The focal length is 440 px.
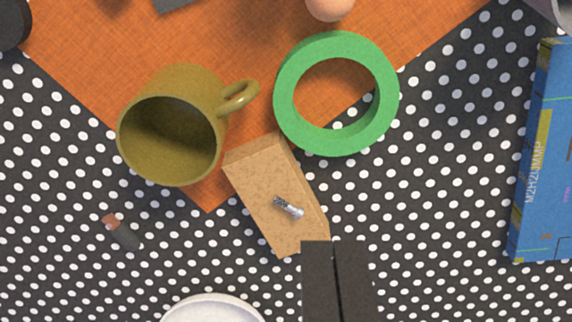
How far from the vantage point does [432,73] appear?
1.305 feet

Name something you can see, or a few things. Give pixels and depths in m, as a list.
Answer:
- bolt [289,207]: 0.414 m
- plug [121,233]: 0.468 m
- box [270,177]: 0.410 m
- mug [177,126]: 0.417 m

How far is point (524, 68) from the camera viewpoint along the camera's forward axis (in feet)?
1.30

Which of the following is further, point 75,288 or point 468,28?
point 75,288

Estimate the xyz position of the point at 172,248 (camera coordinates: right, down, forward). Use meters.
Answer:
(-0.127, 0.097, 0.494)

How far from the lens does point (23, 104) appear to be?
413mm

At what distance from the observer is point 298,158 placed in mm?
440

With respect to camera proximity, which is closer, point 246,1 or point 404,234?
point 246,1

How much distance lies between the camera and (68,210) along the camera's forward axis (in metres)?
0.47

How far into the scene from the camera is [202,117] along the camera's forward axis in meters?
0.41

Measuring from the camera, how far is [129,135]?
0.36 meters

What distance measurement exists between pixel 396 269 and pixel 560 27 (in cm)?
31.4

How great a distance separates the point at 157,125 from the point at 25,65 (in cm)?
12.5

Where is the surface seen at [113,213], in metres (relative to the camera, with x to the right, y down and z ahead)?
(-0.183, 0.056, 0.472)

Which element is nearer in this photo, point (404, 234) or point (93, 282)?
point (404, 234)

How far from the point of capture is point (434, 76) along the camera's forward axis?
1.309 feet

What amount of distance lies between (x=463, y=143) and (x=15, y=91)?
0.42 meters

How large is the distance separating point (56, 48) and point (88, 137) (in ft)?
0.28
